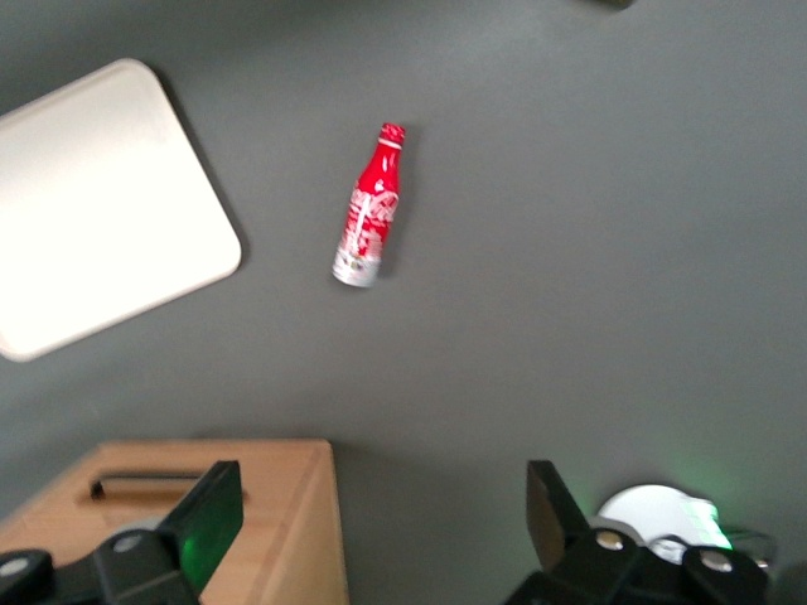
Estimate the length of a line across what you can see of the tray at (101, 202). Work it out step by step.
Actual size ≈ 28.1 cm
Edges: (36, 100), (129, 318)
Size in the image = √((129 - 36)² + (318 - 100)²) = 237 px
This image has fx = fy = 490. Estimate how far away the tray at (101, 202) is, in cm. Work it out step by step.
Depth = focal length · actual size / size in the image = 490 · 28.1 / 237 = 58.1 cm
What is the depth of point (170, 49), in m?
0.557
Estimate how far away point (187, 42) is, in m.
0.555
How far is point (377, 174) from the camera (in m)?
0.555
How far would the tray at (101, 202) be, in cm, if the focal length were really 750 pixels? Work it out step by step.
Depth = focal length · actual size / size in the image = 750 · 28.1 / 237 = 88.9 cm
